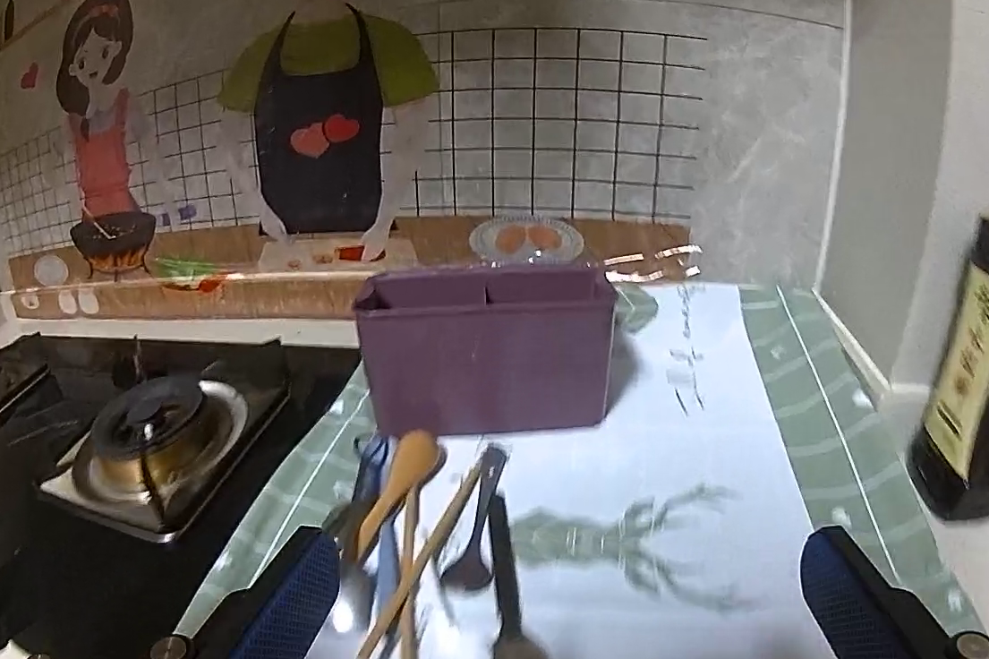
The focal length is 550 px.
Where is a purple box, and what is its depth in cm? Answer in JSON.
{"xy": [465, 348], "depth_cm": 37.8}
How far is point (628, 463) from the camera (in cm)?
39.4
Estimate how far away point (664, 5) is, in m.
0.427
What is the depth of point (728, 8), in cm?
42.3
